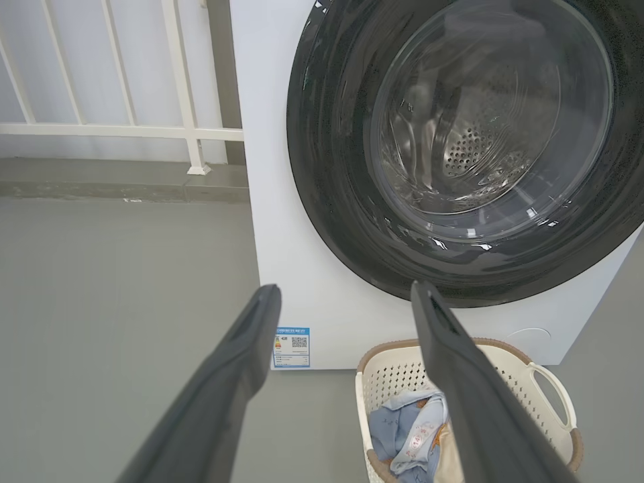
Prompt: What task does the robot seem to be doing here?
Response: Loading or unloading laundry

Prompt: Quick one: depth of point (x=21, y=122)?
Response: 1057 mm.

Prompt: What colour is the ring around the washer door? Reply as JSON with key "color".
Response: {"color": "black"}

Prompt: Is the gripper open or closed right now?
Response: The gripper is open.

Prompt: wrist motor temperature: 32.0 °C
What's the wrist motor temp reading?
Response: 32.0 °C

